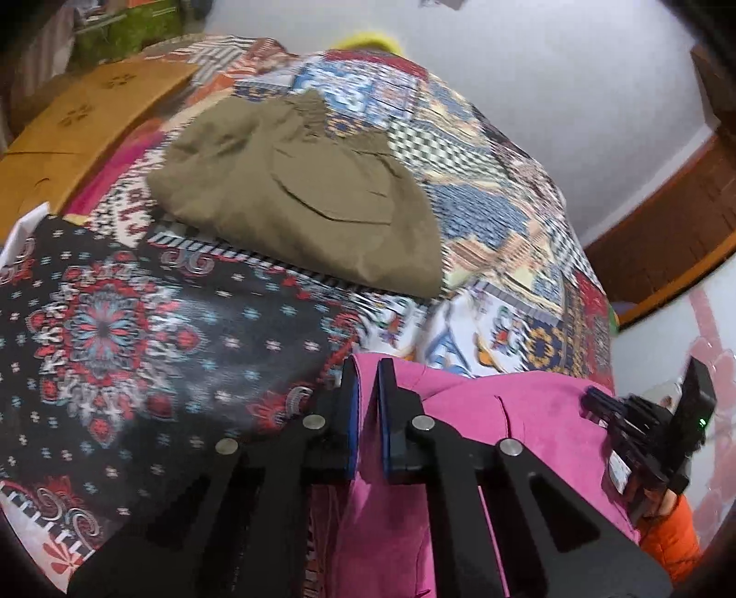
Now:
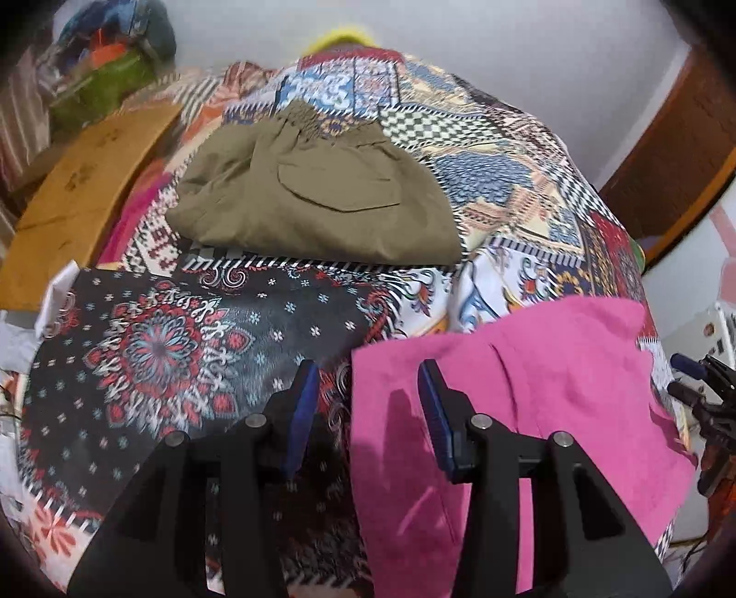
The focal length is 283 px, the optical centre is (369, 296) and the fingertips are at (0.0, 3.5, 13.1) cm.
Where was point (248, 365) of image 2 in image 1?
[194, 369]
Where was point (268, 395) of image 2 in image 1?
[210, 407]
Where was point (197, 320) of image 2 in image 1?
[148, 306]
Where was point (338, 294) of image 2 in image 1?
[304, 308]
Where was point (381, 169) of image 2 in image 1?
[378, 183]
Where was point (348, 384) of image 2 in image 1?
[303, 410]
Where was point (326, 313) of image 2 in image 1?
[288, 327]
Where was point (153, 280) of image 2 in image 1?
[113, 248]
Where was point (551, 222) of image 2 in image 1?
[538, 275]
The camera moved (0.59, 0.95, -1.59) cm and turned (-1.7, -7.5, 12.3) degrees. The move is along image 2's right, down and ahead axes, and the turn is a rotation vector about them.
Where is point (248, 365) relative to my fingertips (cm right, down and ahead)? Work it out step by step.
Same point in image 1: (194, 369)
Lens distortion: too large to triangulate
Depth ≈ 14.0 cm
Right of the camera ≈ -6.6 cm
Down from the camera ≈ 3.8 cm
From the fingertips = (right, down, depth) − fingertips = (-6.6, 3.8, 14.0) − (0.0, 3.5, 13.1) = (-6.6, 0.3, 0.9) cm
Between the fingers? no
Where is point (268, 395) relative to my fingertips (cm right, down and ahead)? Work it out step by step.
Same point in image 1: (210, 407)
Lens distortion: too large to triangulate
Depth ≈ 13.9 cm
Right of the camera ≈ -5.4 cm
Down from the camera ≈ 5.3 cm
From the fingertips = (right, down, depth) − fingertips = (-5.4, 5.3, 13.9) − (0.0, 3.5, 13.1) = (-5.4, 1.8, 0.8) cm
Between the fingers? no
